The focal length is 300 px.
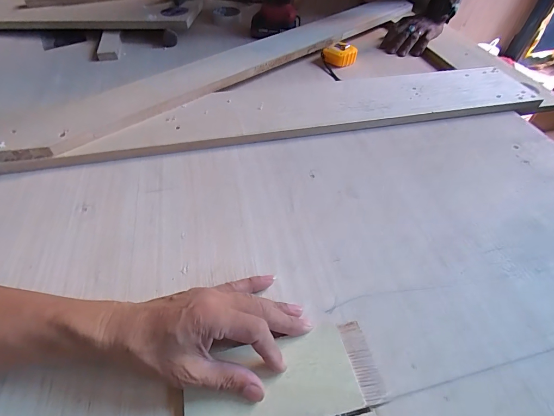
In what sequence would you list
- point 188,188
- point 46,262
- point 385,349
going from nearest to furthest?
1. point 385,349
2. point 46,262
3. point 188,188

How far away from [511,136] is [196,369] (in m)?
0.627

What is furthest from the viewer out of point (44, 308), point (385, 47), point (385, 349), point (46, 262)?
point (385, 47)

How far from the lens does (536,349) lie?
313 mm

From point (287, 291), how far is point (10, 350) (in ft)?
0.841

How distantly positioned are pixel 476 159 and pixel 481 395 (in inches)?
14.60

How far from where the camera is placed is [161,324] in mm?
258

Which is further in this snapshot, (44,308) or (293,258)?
(293,258)

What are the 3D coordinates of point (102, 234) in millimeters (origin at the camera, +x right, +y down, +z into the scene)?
(-229, 35, 399)

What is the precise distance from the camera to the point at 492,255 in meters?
0.389

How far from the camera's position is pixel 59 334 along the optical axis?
25.6 centimetres

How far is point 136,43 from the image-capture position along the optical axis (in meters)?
0.762

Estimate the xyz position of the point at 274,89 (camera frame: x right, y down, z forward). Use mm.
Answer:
(-6, -249, 639)

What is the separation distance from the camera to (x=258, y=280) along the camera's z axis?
0.351 metres

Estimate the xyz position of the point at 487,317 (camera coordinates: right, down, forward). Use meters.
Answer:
(0.233, 0.121, 0.337)

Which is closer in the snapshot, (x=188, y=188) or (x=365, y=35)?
(x=188, y=188)

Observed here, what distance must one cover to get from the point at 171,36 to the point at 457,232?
2.476 ft

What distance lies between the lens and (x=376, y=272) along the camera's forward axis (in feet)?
1.223

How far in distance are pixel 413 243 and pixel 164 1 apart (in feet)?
2.777

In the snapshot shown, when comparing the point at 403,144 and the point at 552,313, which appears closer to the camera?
the point at 552,313

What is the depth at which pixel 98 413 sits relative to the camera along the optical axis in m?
0.273

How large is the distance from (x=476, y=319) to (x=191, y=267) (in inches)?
13.02

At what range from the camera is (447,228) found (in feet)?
1.355
